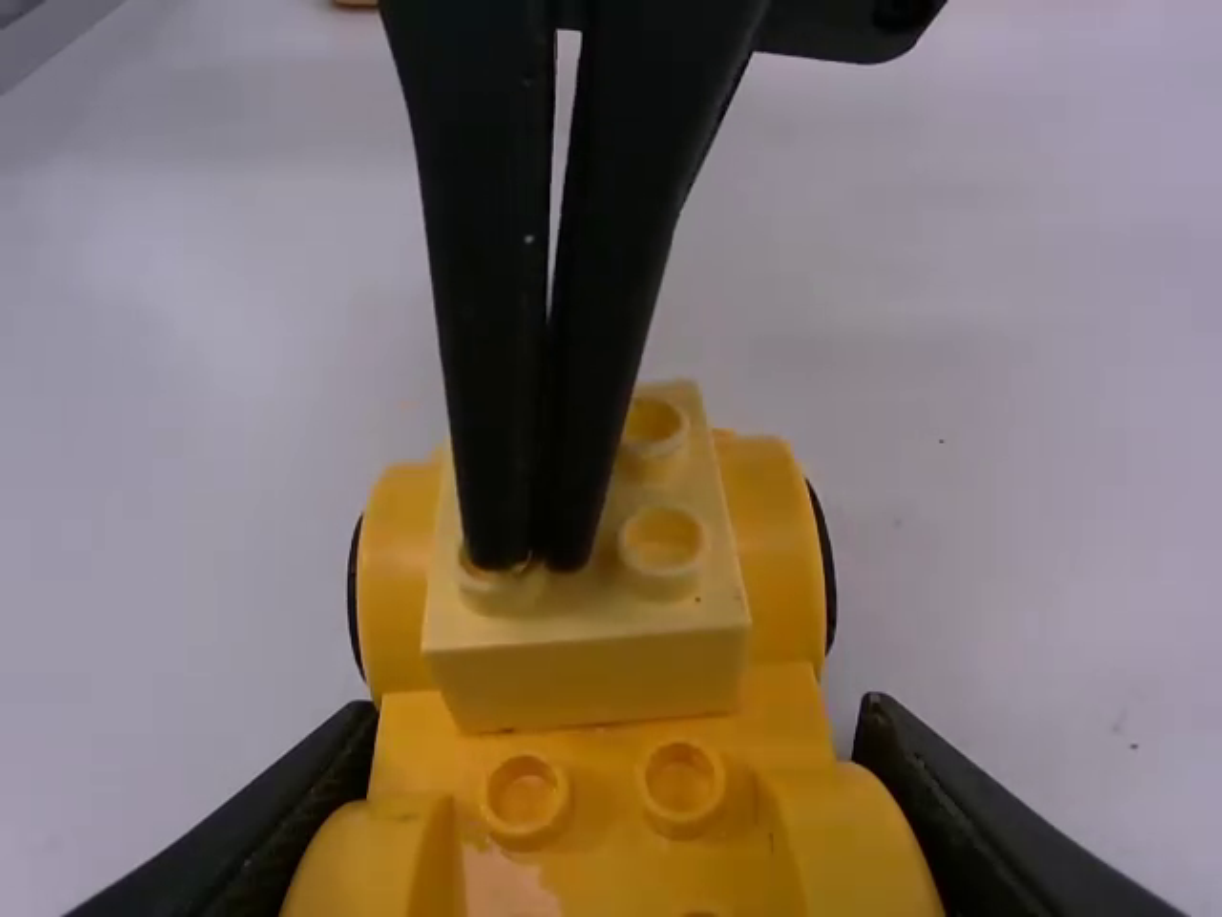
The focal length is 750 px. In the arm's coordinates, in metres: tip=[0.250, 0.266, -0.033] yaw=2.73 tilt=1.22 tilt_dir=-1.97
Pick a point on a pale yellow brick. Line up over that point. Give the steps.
Pale yellow brick: at (583, 669)
Going straight down, the gripper lands at: (618, 741)
Offset right in the picture ≈ -0.002 m
Offset up in the picture ≈ -0.004 m
Picture right, in the arm's axes = (cos(yaw), sin(yaw)) = (cos(2.73), sin(2.73)) = (-0.916, 0.400)
Picture up, in the arm's axes = (-sin(yaw), cos(yaw)) = (-0.400, -0.916)
Move = offset right × picture right + offset up × picture up = -0.002 × (-0.916, 0.400) + (-0.004) × (-0.400, -0.916) = (0.003, 0.003) m
Target = tip + move = (0.250, 0.266) + (0.003, 0.003) = (0.253, 0.269) m
Length of the move = √(0.003² + 0.003²) = 0.004 m
Lined up before moving (within 0.02 m)? 0.004 < 0.02, so yes
